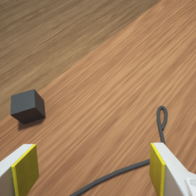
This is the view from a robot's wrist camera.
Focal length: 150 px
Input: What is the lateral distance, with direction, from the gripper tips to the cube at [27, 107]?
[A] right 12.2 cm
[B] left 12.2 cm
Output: [B]
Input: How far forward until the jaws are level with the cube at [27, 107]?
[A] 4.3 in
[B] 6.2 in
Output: [B]
